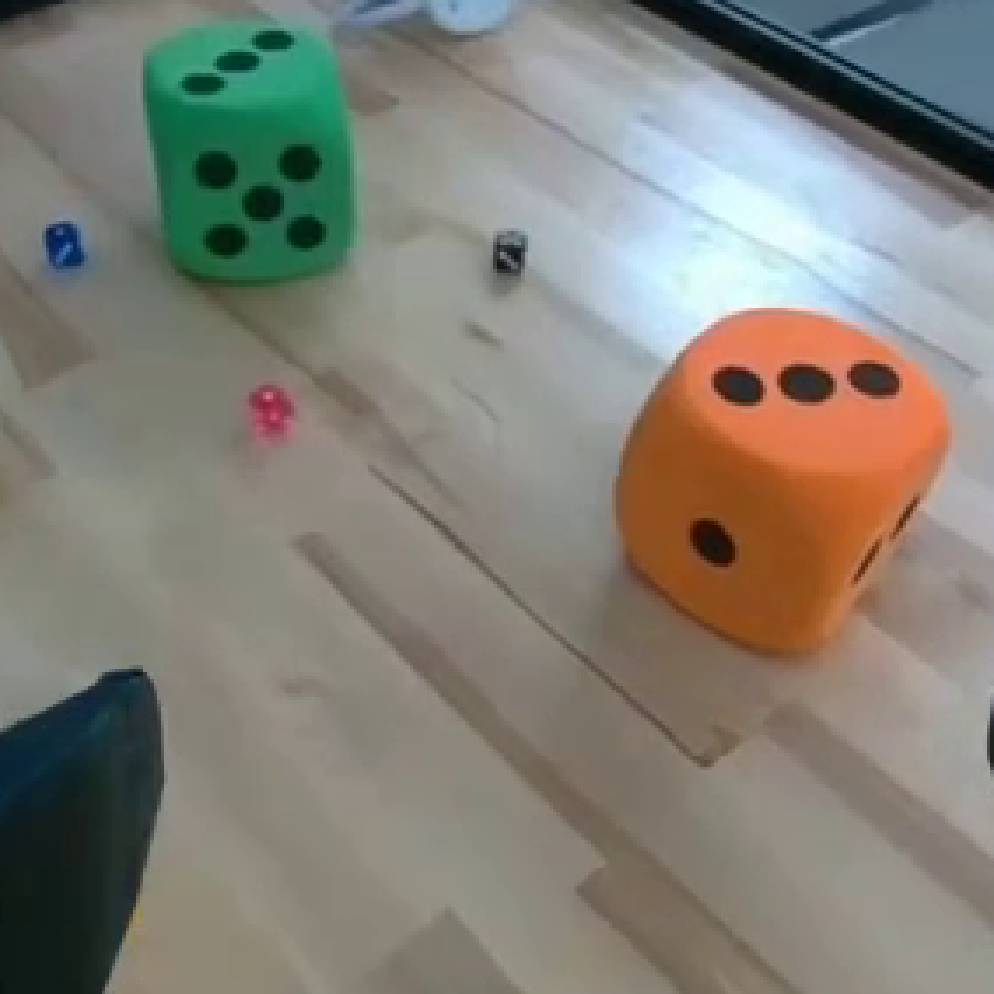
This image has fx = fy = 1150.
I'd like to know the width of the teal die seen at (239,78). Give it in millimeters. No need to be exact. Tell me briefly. About 77 mm across.
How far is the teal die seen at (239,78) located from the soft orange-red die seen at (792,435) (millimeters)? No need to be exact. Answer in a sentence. It's about 266 mm.
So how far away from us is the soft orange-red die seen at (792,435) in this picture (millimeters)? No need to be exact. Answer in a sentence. It's 335 mm away.
